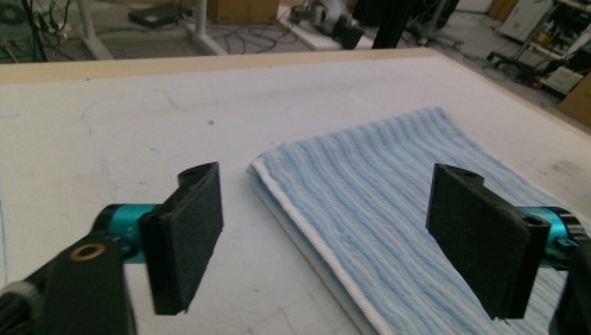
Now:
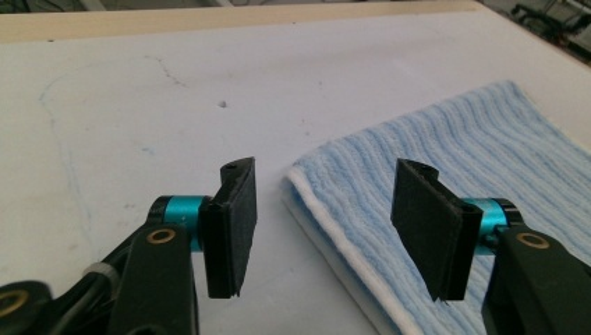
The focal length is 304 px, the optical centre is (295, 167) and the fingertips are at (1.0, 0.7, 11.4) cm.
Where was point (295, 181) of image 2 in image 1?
[257, 167]
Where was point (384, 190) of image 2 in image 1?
[324, 177]
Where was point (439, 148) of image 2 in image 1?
[372, 152]
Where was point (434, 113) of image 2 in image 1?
[369, 128]
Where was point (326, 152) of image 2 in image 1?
[281, 149]
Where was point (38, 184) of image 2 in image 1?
[81, 168]
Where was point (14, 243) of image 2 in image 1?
[68, 200]
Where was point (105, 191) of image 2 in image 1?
[125, 174]
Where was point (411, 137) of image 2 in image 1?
[349, 143]
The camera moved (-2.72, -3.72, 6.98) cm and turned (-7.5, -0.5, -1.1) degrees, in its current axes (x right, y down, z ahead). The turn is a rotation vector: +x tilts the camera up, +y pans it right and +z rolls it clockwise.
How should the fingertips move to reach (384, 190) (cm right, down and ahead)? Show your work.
Same point in image 1: (324, 177)
Lens distortion: small
Without the rotation = (324, 177) rotated by (7.5, 0.5, 1.1) degrees = (327, 138)
Disparity in x = 327 - 384 = -57 px
Pixels from centre = 327 - 295 = 32 px
Depth = (focal length * move right - pixels from centre * move ahead) / disparity = (304 * (-2.72) - 32 * 6.98) / (-57) = (-826.88 - 223.36) / (-57) = -1050.24 / (-57) = 18.4 cm
Right of the camera = (x - centre x) * depth / focal length = (384 - 295) * 18.4 / 304 = 5.4 cm
Down from the camera = (y - centre y) * depth / focal length = (190 - 167) * 18.4 / 304 = 1.4 cm
Offset = (right, down, depth) - fingertips = (5.4, 1.4, 18.4) - (1.0, 0.7, 11.4) = (4.4, 0.7, 7.0) cm
Between the fingers? no
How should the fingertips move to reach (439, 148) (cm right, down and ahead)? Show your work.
Same point in image 1: (372, 152)
Lens distortion: small
Without the rotation = (372, 152) rotated by (7.5, 0.5, 1.1) degrees = (377, 113)
Disparity in x = 377 - 439 = -62 px
Pixels from centre = 377 - 295 = 82 px
Depth = (focal length * move right - pixels from centre * move ahead) / disparity = (304 * (-2.72) - 82 * 6.98) / (-62) = (-826.88 - 572.36) / (-62) = -1399.24 / (-62) = 22.6 cm
Right of the camera = (x - centre x) * depth / focal length = (439 - 295) * 22.6 / 304 = 10.7 cm
Down from the camera = (y - centre y) * depth / focal length = (148 - 167) * 22.6 / 304 = -1.4 cm
Offset = (right, down, depth) - fingertips = (10.7, -1.4, 22.6) - (1.0, 0.7, 11.4) = (9.7, -2.1, 11.2) cm
Between the fingers? no
